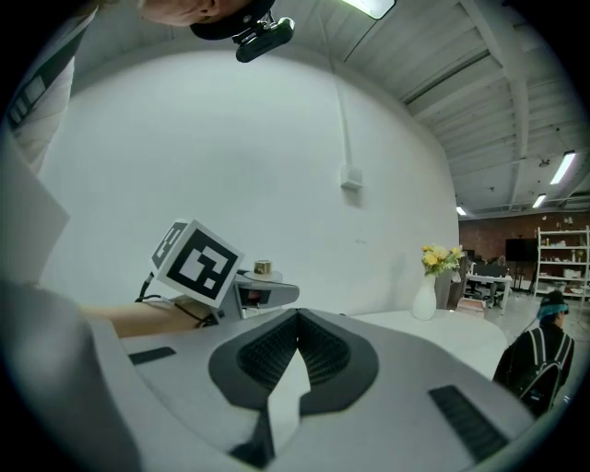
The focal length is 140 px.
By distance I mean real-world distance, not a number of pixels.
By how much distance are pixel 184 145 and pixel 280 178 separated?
0.369 metres

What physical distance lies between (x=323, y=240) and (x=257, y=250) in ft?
0.776

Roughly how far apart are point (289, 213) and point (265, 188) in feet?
0.390

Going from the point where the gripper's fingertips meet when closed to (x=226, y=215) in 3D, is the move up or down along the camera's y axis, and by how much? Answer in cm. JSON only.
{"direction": "up", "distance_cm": 12.3}

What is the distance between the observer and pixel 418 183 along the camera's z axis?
2.574 ft

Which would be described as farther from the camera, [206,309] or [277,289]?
[277,289]

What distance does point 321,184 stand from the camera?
0.512 meters

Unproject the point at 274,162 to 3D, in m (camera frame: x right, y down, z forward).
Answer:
(-0.082, -0.266, 0.454)

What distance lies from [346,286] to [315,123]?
71.8 centimetres

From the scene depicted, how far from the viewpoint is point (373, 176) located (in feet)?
2.005

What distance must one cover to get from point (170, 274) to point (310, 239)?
16.87 inches

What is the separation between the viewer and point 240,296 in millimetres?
151

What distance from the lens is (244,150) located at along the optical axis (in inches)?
16.57

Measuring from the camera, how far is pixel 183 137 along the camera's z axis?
34.7cm

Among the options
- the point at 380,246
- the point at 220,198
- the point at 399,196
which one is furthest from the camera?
the point at 399,196

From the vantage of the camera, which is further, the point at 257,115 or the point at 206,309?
the point at 257,115

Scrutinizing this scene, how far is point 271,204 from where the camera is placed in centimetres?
45.0

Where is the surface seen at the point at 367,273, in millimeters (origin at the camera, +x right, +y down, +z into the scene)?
(316, 162, 580)

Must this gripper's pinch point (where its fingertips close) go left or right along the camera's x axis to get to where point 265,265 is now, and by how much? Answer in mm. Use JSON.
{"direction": "left", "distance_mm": 45}

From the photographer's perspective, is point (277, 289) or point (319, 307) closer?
point (277, 289)

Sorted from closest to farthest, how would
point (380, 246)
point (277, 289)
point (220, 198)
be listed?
point (277, 289), point (220, 198), point (380, 246)

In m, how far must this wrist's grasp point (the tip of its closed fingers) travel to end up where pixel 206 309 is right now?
0.103

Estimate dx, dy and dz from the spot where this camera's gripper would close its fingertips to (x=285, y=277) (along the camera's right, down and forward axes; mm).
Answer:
(-34, 83, 352)

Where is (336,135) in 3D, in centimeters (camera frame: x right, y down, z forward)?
(17.8, -47.0, 54.7)

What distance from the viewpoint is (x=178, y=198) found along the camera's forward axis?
35.1cm

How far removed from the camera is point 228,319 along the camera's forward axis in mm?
127

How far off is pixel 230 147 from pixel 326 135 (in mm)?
410
